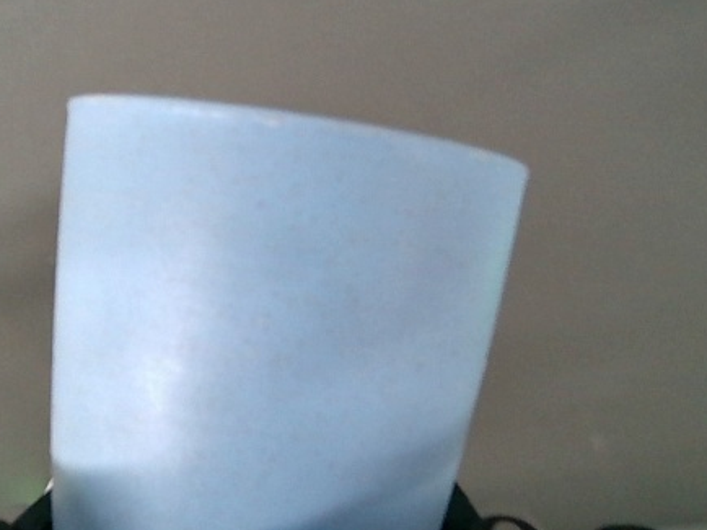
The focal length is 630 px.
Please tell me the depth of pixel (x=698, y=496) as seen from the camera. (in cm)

Approximately 73.3cm.

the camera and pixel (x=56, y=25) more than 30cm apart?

Yes

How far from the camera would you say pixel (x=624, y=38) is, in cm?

Depth: 46.8cm.

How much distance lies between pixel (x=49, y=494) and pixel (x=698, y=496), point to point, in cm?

Approximately 78.1cm.

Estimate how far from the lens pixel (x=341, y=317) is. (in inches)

About 3.2in from the camera.

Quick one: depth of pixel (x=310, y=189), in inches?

The depth is 2.9in.

